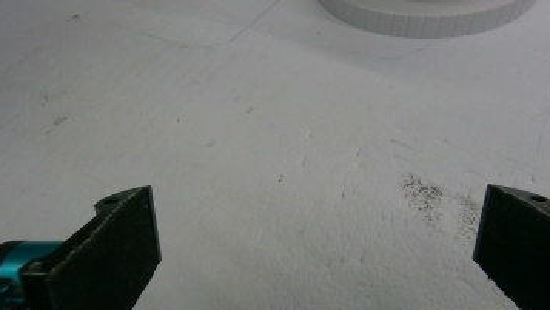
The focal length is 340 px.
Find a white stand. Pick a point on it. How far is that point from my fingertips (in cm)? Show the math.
Where the fingertips would meet: pixel (306, 204), depth ≈ 11.2 cm
White stand: pixel (405, 19), depth ≈ 22.1 cm
Forward = object depth − fingertip depth = 22.1 − 11.2 = 10.9 cm
Right of the fingertips ≈ 7.5 cm
Down from the fingertips ≈ -11.6 cm
Distance = √(forward² + right² + down²) = √(10.9² + 7.5² + (-11.6)²) = 17.6 cm
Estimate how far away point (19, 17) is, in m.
0.32
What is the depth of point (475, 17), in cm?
21.5
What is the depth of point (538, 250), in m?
0.07
